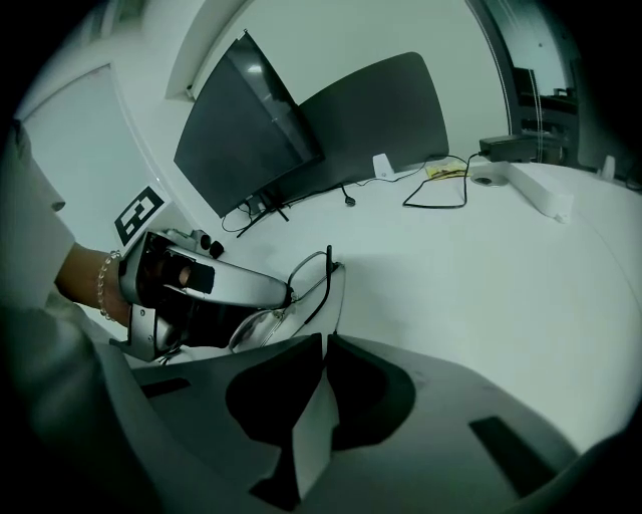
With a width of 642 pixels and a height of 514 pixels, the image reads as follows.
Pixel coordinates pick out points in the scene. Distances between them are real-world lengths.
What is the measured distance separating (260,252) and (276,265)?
112 mm

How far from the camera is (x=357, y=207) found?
0.28 metres

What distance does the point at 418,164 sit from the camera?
287mm

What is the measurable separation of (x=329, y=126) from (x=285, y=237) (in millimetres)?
296

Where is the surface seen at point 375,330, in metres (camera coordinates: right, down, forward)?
(0.039, 0.055, 0.106)

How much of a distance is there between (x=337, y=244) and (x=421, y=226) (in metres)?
0.11

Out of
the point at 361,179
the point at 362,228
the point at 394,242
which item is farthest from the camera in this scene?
the point at 361,179

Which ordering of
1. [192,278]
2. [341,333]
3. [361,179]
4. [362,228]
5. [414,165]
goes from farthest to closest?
[361,179], [414,165], [362,228], [341,333], [192,278]

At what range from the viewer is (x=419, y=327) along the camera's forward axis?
0.300 feet

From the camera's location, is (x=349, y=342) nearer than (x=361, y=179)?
Yes

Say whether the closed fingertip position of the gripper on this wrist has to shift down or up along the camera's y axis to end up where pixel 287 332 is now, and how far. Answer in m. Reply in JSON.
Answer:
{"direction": "down", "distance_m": 0.022}

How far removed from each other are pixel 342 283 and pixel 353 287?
14mm

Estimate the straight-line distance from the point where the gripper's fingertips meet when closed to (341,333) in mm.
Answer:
25

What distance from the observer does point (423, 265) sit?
0.413 feet

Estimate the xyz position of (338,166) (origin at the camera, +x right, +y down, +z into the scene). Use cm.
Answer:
(4.0, -25.7, 38.3)

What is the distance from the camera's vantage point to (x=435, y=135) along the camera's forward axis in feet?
0.73

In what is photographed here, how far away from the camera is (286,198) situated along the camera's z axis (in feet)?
1.84

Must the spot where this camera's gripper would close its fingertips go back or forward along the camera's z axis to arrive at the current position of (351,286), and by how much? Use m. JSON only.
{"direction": "forward", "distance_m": 0.042}

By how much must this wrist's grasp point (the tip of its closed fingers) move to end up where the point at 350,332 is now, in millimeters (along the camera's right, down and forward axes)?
(28, 6, 7)

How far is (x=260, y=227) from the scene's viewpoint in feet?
1.72

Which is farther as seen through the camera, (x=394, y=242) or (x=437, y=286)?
(x=394, y=242)

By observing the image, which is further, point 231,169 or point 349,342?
point 231,169

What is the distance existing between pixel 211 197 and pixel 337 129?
59.2 cm

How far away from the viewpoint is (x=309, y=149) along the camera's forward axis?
297mm

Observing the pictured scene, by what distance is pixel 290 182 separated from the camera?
1.619 ft

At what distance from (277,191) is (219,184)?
0.754 feet

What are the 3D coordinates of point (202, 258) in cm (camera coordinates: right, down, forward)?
(-8.6, 0.0, 9.1)
